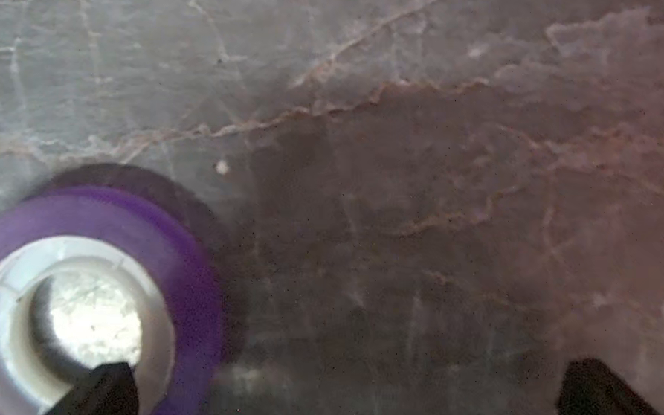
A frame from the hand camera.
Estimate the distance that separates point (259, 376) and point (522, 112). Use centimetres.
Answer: Best guess: 7.4 centimetres.
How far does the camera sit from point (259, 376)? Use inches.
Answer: Somewhere near 4.4 inches.
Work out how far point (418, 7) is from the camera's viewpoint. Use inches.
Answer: 3.7 inches.
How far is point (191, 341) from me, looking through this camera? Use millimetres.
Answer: Roughly 107 millimetres from the viewpoint.
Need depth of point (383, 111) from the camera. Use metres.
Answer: I'd estimate 0.099 metres.
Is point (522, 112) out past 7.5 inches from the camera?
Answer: No.
